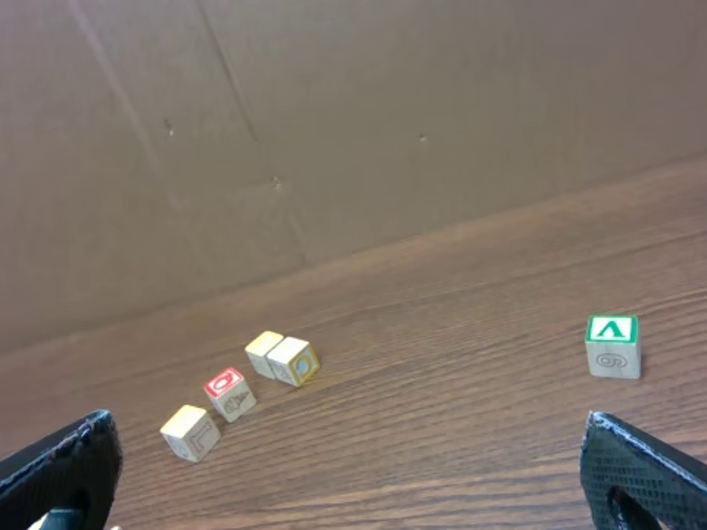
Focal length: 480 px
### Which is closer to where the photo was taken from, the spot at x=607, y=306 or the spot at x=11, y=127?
spot at x=607, y=306

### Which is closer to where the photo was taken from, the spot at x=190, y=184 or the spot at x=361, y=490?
spot at x=361, y=490

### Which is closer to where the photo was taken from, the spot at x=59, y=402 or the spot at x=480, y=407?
spot at x=480, y=407

